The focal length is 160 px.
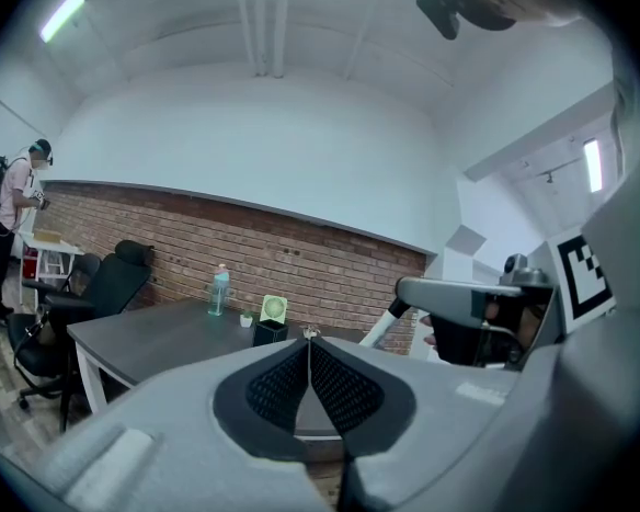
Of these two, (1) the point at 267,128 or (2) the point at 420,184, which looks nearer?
(1) the point at 267,128

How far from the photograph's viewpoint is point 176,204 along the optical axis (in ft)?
3.235

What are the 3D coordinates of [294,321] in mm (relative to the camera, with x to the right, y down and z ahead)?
(-170, 440, 1049)

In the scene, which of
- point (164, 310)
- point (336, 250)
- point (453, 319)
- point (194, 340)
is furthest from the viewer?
point (336, 250)

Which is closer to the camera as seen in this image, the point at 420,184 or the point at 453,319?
the point at 453,319

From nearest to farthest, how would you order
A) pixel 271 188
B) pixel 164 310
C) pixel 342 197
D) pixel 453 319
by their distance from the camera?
1. pixel 453 319
2. pixel 164 310
3. pixel 271 188
4. pixel 342 197

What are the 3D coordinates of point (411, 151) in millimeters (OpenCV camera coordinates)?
(851, -963, 1278)

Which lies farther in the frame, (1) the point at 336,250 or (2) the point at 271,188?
(1) the point at 336,250

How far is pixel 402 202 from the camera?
1.175 m

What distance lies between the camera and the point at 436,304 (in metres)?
0.117

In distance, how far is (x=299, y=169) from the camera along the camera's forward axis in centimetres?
104.4

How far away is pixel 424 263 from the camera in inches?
52.14

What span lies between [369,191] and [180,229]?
1.412m

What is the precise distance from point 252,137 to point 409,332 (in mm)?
1978

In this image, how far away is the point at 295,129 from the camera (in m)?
1.077

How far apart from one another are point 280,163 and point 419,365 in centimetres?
121.9

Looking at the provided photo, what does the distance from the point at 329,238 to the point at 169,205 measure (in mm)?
1271

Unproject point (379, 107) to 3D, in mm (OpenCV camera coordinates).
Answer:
(612, -1490, 1287)

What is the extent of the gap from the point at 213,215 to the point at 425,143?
207.9cm

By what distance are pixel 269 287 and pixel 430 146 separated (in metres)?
2.038

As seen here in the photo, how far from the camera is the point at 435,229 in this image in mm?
1224

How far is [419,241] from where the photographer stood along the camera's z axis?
116.9 cm

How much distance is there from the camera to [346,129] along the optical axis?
1161 mm
